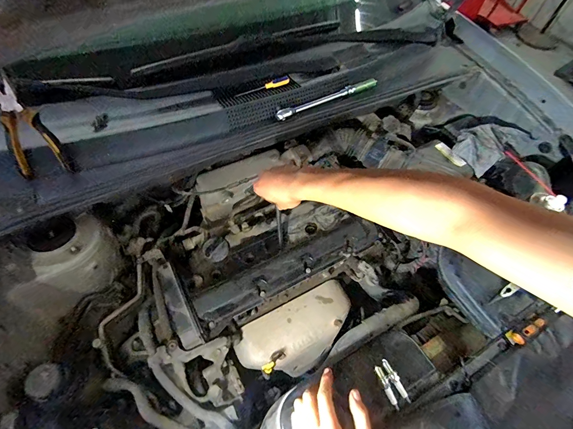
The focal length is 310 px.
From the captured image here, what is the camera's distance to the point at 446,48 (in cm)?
97.3

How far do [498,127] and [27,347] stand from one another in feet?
4.20

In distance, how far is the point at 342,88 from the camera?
758 mm

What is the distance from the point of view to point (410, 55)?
92.4cm

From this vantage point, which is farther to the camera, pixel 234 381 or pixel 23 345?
pixel 234 381

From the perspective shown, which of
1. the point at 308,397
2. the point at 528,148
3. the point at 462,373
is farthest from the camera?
the point at 528,148

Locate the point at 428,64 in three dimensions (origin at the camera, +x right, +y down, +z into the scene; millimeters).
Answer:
(438, -465, 945)

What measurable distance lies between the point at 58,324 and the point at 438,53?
126.2cm

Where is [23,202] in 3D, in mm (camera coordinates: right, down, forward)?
(-503, -23, 584)

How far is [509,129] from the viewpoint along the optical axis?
2.947ft

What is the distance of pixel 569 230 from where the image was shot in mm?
274

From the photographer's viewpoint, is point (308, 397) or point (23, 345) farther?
point (23, 345)

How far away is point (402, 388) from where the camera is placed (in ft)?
1.70

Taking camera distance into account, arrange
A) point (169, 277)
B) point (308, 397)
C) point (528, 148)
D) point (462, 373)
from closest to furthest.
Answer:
point (308, 397) → point (462, 373) → point (169, 277) → point (528, 148)

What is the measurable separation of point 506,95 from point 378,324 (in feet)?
2.62

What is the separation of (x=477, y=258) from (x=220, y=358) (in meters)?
0.56

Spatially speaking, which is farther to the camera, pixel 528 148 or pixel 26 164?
pixel 528 148

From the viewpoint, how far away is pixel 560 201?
53.9 cm

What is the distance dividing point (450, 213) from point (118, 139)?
2.066ft

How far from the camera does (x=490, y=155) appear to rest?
890mm

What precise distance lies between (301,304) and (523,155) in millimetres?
798

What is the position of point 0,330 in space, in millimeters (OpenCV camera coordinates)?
(-523, 213, 559)

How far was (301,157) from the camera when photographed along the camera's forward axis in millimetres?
887
